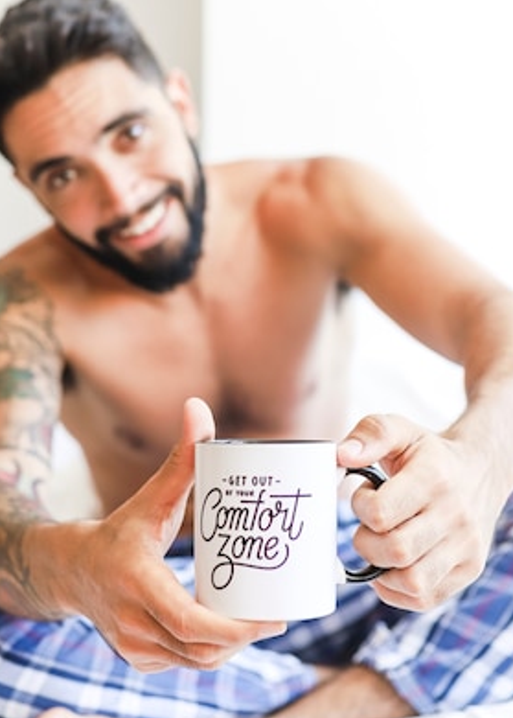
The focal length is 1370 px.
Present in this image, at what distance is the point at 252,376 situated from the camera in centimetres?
139

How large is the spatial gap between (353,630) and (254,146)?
108 centimetres

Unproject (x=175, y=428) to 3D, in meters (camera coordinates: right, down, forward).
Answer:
(-0.08, 0.07, 1.36)

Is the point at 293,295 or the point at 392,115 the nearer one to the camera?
the point at 293,295

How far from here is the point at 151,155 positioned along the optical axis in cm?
130

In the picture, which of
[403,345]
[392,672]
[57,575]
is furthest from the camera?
[403,345]

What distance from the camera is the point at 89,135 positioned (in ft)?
4.12

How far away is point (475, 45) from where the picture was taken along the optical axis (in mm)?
2029

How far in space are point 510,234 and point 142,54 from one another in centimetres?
85

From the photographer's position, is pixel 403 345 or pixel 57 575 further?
pixel 403 345

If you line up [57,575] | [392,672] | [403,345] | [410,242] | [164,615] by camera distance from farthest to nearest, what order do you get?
1. [403,345]
2. [410,242]
3. [392,672]
4. [57,575]
5. [164,615]

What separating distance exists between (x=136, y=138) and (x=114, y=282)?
0.16m

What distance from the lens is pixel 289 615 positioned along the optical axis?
2.30ft

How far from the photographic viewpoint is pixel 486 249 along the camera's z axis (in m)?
2.04

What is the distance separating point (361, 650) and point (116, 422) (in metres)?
0.39

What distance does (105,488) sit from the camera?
1.44m

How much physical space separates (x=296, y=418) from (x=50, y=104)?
1.35ft

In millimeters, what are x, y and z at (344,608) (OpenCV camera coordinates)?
(76, 215, 1204)

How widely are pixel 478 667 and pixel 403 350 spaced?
37.8 inches

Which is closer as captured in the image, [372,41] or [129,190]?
[129,190]

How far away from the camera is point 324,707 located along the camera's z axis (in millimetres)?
1063

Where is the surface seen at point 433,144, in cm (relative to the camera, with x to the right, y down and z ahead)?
(27, -32, 206)

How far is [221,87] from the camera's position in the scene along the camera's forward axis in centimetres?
213
